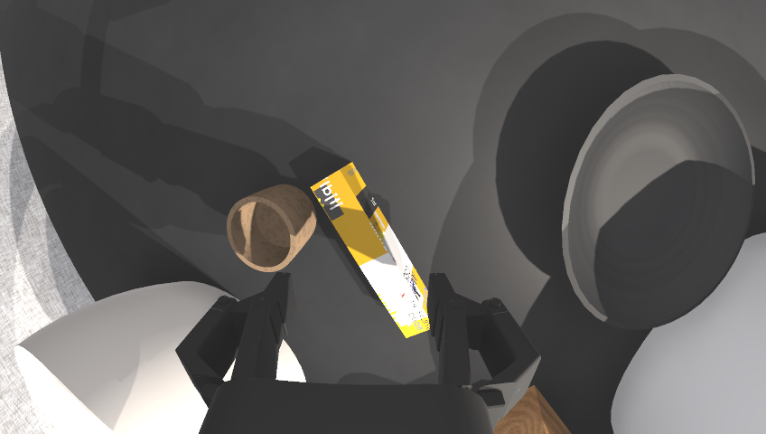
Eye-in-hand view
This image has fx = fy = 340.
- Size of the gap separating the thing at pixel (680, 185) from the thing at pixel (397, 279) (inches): 2.9
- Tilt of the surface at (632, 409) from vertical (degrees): 4
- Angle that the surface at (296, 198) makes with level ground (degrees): 87
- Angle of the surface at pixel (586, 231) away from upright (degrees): 53
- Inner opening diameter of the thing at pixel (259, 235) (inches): 1.4
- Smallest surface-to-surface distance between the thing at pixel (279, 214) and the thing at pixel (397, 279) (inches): 0.5
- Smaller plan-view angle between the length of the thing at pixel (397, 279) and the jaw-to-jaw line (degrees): 60
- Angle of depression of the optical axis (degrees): 69
